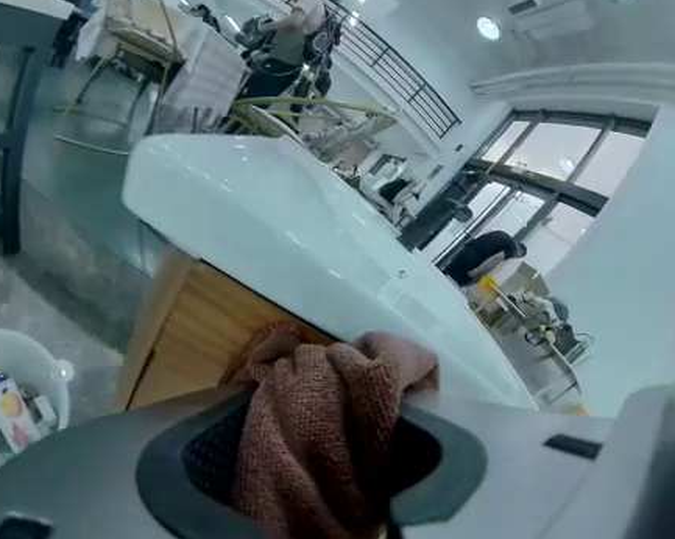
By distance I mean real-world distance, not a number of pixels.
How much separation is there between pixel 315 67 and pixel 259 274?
184.9 centimetres

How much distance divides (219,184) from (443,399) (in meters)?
0.11

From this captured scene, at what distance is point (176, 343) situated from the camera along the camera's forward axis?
9.7cm

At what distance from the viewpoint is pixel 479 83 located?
4.40 meters

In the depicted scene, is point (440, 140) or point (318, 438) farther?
point (440, 140)

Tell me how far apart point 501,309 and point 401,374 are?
272.7 centimetres

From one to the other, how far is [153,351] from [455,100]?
274.20 inches

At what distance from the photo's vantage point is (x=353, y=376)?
3.36 inches

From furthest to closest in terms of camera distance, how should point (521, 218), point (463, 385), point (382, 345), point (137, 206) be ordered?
point (521, 218) > point (463, 385) > point (382, 345) > point (137, 206)

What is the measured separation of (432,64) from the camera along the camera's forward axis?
427.9 centimetres

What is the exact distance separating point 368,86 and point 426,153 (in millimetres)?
2096

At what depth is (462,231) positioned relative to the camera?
399.5 centimetres

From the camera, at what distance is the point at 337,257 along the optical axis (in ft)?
0.31

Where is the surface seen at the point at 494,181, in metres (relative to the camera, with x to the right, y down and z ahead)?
(2.988, -1.617, 3.954)

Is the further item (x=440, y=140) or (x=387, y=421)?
(x=440, y=140)

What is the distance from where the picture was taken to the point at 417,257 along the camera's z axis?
18.78 inches

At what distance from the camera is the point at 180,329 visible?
9.4cm

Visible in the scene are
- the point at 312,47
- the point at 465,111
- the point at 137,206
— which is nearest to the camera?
the point at 137,206

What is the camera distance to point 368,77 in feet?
14.50

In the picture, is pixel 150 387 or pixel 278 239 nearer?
pixel 278 239

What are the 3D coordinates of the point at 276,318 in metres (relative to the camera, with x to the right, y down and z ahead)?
(-0.026, 0.022, 0.099)

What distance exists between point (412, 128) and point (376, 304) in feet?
20.64

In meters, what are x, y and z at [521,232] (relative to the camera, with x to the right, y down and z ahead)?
(2.730, -0.521, 3.091)
